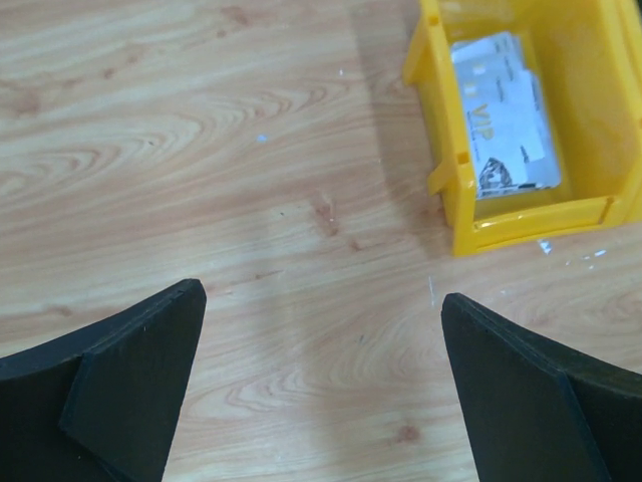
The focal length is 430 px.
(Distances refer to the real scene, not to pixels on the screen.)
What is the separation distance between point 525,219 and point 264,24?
0.250 meters

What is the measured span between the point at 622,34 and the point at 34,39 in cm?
42.8

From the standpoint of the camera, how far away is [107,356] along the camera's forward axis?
93 millimetres

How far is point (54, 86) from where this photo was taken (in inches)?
13.52

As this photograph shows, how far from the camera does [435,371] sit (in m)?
0.315

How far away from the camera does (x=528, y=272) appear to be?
1.063 feet

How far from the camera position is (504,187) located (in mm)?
308

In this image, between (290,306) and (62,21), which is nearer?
(290,306)

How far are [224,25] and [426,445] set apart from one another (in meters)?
0.359

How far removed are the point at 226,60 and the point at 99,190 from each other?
0.467 ft

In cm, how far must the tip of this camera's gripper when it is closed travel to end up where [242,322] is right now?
18.4

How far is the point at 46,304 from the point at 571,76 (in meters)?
0.415

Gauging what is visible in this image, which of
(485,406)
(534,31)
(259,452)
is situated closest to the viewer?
(485,406)

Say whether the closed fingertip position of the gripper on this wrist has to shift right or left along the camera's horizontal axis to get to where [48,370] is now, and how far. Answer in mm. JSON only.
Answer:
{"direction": "left", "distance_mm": 46}

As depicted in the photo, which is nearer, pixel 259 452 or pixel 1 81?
pixel 259 452

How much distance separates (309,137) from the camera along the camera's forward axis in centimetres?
33.8

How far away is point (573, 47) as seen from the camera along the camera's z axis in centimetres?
29.6

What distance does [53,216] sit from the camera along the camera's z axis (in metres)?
0.329

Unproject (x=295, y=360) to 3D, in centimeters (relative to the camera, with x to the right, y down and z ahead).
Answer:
(-1.9, 8.8, 31.6)

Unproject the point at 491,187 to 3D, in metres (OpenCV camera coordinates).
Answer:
(0.121, -0.038, 0.308)

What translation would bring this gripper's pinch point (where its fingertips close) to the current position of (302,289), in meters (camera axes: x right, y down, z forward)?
(-0.012, 0.016, 0.173)

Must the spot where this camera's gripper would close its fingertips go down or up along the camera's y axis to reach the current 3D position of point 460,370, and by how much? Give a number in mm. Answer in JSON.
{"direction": "down", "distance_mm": 19}

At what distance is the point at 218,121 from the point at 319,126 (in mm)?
80

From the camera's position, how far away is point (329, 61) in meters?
0.346

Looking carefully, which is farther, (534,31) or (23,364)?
(534,31)

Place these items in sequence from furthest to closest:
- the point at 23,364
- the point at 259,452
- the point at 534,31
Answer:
the point at 534,31 → the point at 259,452 → the point at 23,364

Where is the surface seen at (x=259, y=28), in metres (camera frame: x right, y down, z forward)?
(-0.050, -0.172, 0.350)
